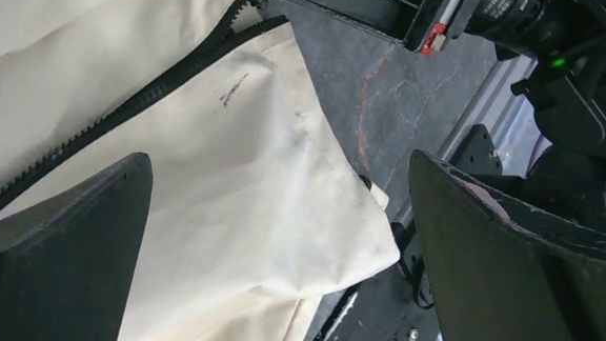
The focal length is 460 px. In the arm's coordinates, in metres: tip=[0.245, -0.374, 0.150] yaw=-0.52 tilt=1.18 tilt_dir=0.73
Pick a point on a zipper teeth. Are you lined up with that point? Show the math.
Zipper teeth: pixel (223, 41)
Going straight down, the gripper lands at: (137, 175)
Gap right in the image ≈ 0.055 m
Gap up in the image ≈ 0.089 m
Image right, in the arm's axes = (cos(yaw), sin(yaw)) = (cos(-0.52), sin(-0.52)) = (0.868, -0.497)
Image up, in the arm's axes = (-sin(yaw), cos(yaw)) = (0.497, 0.868)
Move = gap right · image right + gap up · image up = 0.055 · (0.868, -0.497) + 0.089 · (0.497, 0.868) = (0.092, 0.050) m
Goal = tip + move = (0.245, -0.374) + (0.092, 0.050) = (0.337, -0.324) m
Distance to move = √(0.092² + 0.050²) = 0.105 m
Lined up (within 0.02 m)? 0.105 ≥ 0.02, so no
